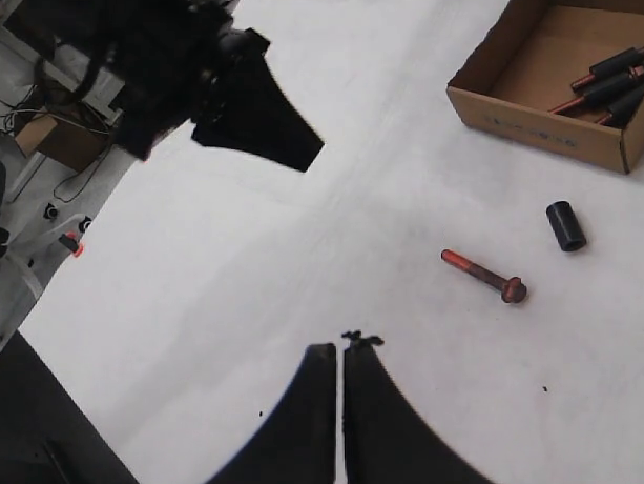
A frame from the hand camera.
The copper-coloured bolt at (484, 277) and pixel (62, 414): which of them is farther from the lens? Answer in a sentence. My answer is pixel (62, 414).
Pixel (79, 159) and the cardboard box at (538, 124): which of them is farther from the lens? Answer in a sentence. My answer is pixel (79, 159).
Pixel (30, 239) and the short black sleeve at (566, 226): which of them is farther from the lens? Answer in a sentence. My answer is pixel (30, 239).
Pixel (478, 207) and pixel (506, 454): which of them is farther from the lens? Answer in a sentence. My answer is pixel (478, 207).
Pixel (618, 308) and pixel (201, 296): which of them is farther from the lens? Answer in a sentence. My answer is pixel (201, 296).
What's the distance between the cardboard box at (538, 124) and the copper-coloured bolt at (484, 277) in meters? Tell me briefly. Approximately 0.126 meters.
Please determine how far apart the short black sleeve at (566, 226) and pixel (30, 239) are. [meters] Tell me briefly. About 2.353 meters apart.
